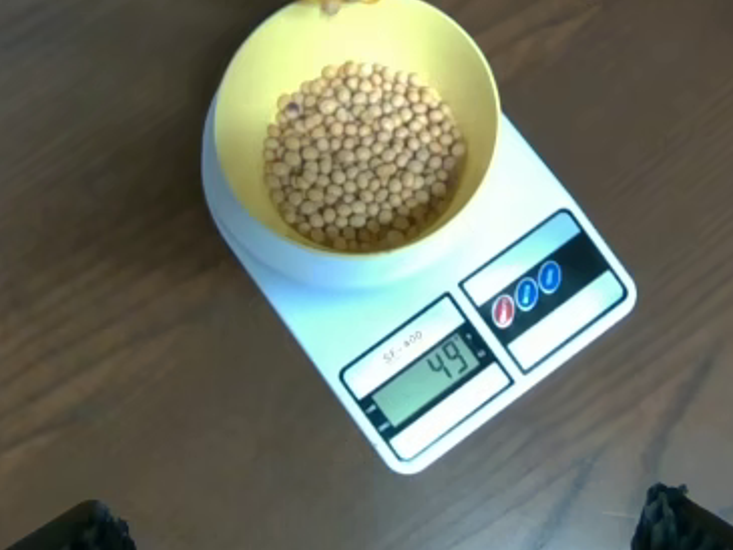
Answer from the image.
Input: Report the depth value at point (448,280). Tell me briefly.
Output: Roughly 31.9 cm from the viewpoint.
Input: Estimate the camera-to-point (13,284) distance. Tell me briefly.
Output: It's 35.3 cm away.
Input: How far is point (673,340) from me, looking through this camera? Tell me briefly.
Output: It's about 32.9 cm away.
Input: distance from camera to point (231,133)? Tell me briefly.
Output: About 28.5 cm.
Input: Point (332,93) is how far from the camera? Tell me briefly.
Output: Roughly 31.6 cm from the viewpoint.
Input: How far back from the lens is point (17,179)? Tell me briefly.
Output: Estimated at 36.6 cm.
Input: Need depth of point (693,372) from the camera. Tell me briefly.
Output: I'd say 32.5 cm.
